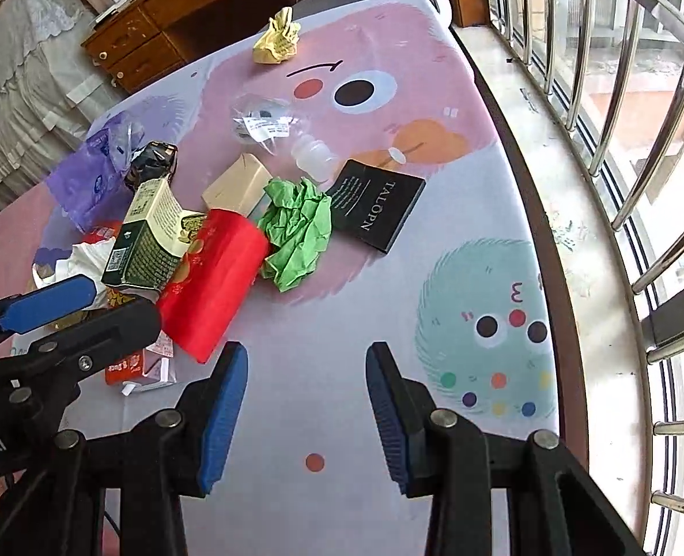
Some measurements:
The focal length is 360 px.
measured distance the red envelope near (x=213, y=279) to the green-and-cream box near (x=144, y=244): 0.064 m.
closer to viewer the green-and-cream box near (x=144, y=244) vs the yellow wrapper near (x=276, y=37): The green-and-cream box.
the cartoon-print table near (x=317, y=469) depth: 0.202 m.
3D dist the purple plastic bag near (x=92, y=175) to the cartoon-print table near (x=317, y=469): 0.391 m.
closer to camera (the purple plastic bag near (x=92, y=175) vs the black TALOPN card near (x=374, y=204)): The black TALOPN card.
